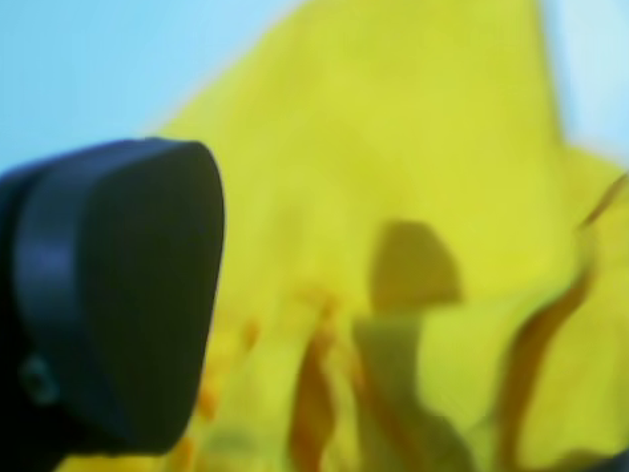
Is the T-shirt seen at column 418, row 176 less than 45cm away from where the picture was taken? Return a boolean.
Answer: True
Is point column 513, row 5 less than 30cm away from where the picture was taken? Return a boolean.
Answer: True
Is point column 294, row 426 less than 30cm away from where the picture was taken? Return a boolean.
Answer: True
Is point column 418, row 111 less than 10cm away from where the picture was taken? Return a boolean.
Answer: False
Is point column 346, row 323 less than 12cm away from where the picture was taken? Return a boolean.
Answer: False
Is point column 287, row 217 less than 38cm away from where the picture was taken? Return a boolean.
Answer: True
